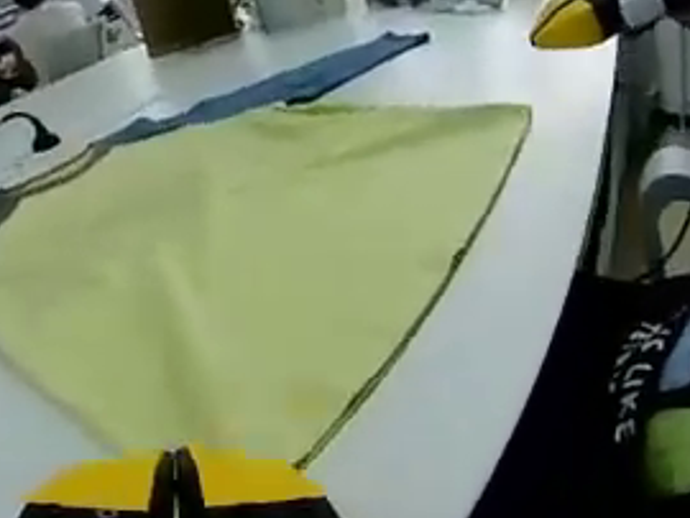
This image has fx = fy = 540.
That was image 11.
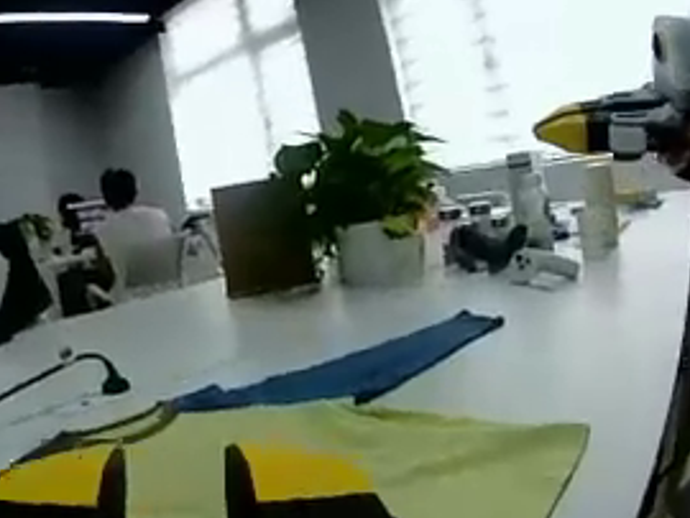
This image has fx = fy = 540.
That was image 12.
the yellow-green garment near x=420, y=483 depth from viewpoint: 0.377 m
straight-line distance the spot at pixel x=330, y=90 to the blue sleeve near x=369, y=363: 2.790 m
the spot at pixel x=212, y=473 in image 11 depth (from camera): 0.097 m
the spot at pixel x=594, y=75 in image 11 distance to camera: 0.485 m
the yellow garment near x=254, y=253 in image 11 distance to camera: 0.299 m
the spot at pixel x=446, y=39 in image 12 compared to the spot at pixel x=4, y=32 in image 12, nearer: the spot at pixel x=446, y=39 in image 12
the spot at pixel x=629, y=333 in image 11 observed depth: 0.287 m
